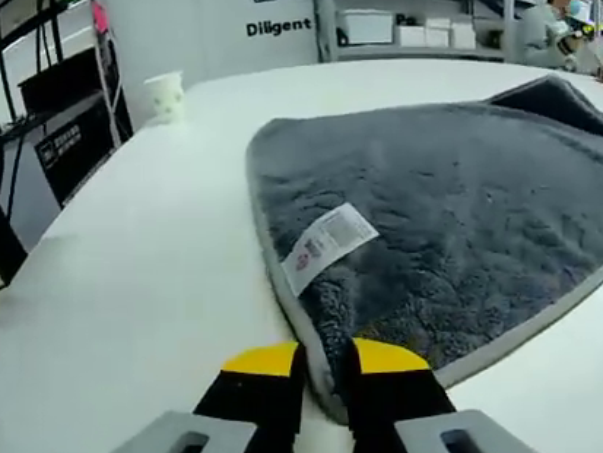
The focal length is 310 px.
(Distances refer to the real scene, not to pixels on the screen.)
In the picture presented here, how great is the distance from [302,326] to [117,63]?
2584 mm

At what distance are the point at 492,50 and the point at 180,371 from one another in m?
2.827

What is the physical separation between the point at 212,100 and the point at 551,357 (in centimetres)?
67.2

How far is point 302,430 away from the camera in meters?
0.100

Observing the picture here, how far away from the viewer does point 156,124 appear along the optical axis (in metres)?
0.497

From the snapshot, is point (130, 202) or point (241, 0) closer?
point (130, 202)

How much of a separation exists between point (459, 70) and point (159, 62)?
2.259 metres

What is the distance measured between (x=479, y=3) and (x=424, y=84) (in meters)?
2.775

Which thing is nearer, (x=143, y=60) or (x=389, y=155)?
(x=389, y=155)

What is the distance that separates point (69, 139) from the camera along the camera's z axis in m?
1.598

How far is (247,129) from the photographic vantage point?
1.282 ft

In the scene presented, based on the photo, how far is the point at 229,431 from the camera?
2.34 inches

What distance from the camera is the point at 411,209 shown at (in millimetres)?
189

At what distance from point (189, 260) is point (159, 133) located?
1.130ft

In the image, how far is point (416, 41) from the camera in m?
1.996

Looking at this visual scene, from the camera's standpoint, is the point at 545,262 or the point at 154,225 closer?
the point at 545,262

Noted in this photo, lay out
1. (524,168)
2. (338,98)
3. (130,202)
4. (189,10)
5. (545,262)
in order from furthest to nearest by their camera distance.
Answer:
(189,10), (338,98), (130,202), (524,168), (545,262)

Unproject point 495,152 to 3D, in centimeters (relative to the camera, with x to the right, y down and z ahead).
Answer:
(17.6, -6.5, 23.5)

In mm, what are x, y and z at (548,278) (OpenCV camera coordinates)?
(135, 32, 129)

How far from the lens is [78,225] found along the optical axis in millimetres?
244

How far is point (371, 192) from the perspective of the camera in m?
0.207

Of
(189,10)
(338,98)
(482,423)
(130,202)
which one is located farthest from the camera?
(189,10)

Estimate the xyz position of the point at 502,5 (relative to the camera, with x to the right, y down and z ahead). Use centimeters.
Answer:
(197.0, -215.9, 196.4)
